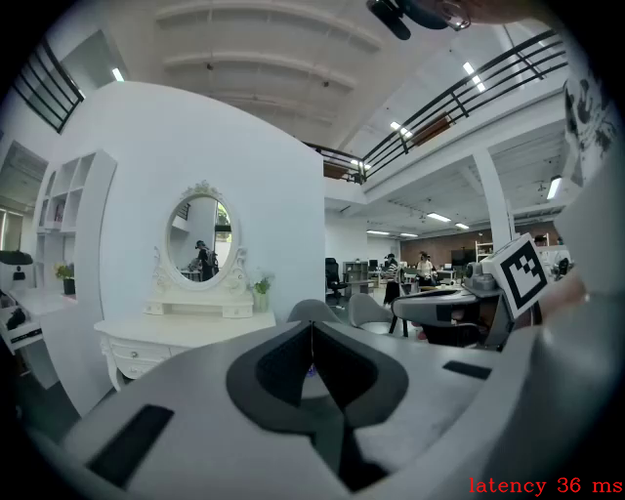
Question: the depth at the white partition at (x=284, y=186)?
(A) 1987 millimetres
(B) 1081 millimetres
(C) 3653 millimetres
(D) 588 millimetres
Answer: (B) 1081 millimetres

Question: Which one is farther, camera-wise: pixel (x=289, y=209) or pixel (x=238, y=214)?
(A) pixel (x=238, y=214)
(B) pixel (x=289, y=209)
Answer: (B) pixel (x=289, y=209)

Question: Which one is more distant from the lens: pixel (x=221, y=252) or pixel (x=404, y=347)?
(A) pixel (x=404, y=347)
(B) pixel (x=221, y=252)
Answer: (B) pixel (x=221, y=252)

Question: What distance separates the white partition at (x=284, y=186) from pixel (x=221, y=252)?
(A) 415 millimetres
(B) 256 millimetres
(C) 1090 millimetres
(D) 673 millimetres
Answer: (D) 673 millimetres

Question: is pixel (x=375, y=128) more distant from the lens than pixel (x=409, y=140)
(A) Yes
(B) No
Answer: (A) Yes

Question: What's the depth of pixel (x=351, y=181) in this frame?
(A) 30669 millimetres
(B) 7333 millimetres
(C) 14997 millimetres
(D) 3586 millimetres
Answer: (D) 3586 millimetres

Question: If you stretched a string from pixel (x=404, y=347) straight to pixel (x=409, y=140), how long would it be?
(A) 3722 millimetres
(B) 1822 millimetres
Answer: (A) 3722 millimetres

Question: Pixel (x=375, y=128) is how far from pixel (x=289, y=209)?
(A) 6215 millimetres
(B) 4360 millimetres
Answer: (B) 4360 millimetres

